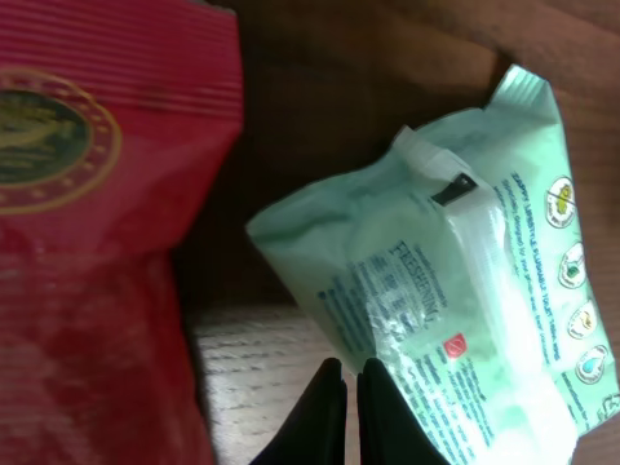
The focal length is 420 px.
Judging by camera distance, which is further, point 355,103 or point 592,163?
point 592,163

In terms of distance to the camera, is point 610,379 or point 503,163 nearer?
point 503,163

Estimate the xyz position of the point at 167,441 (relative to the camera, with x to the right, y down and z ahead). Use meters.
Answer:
(-0.025, 0.037, 0.077)

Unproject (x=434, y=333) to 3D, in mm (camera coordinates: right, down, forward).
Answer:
(29, 23, 94)

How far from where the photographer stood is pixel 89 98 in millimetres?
72

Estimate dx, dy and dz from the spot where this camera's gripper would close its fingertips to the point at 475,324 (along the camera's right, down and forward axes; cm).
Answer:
(3.1, -1.2, 0.1)

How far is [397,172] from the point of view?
9.7 cm

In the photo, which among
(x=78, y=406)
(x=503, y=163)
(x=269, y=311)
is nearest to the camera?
(x=78, y=406)

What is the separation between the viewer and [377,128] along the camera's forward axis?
10.7cm

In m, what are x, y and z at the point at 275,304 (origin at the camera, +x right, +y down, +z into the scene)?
(-0.009, 0.019, 0.111)

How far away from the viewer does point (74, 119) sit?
68 mm

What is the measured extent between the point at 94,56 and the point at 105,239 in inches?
1.32

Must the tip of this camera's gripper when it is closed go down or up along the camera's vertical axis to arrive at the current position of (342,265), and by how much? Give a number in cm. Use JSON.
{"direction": "up", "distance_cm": 2.7}

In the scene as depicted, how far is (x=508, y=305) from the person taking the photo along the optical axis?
0.10 meters

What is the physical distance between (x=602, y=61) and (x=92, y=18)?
137 millimetres

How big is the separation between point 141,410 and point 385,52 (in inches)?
3.67

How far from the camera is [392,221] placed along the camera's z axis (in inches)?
3.56

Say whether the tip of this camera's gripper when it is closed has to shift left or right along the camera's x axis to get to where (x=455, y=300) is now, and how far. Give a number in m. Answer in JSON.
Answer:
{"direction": "right", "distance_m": 0.025}

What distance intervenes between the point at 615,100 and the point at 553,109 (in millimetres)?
48

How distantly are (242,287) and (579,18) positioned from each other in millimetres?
123

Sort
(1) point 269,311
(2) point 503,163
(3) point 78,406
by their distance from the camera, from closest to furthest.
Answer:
(3) point 78,406
(2) point 503,163
(1) point 269,311

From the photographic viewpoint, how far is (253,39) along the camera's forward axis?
3.73 inches

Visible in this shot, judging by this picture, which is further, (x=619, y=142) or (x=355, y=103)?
(x=619, y=142)

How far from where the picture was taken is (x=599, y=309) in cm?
14.6

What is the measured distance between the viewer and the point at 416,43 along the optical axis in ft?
0.34

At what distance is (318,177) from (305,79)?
2.4 centimetres

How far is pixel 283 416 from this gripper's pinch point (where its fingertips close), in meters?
0.03
